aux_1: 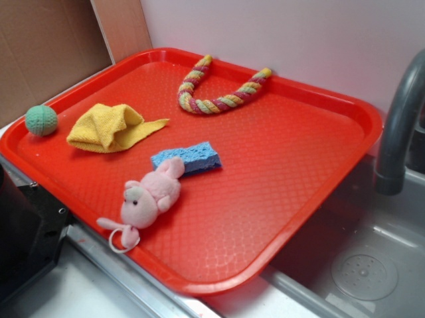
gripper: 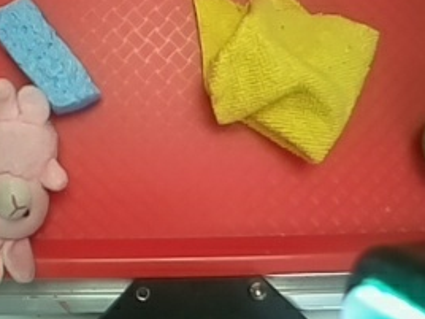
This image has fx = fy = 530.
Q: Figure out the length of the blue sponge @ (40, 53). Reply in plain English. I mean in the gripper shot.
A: Roughly 0.067 meters.
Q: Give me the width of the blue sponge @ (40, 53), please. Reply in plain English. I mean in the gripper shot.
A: 0.025 meters, roughly.
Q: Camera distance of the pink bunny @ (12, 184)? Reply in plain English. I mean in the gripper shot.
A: 0.247 meters or so.
